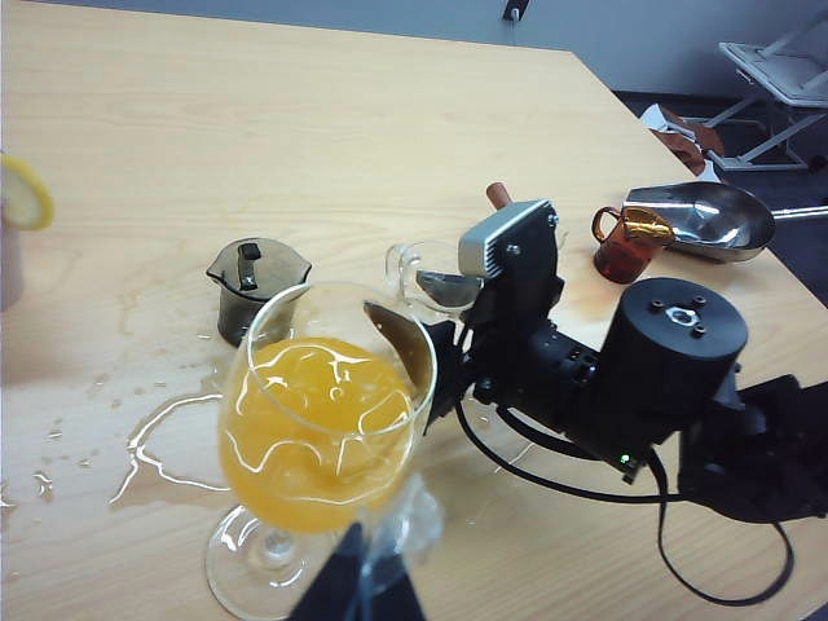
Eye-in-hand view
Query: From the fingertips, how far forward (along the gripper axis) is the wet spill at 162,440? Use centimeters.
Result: Around 21.2 centimeters to go.
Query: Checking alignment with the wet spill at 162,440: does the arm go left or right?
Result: Should be left.
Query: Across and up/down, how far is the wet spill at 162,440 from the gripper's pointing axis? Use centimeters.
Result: You'd move 15.4 centimeters to the left and 16.5 centimeters down.
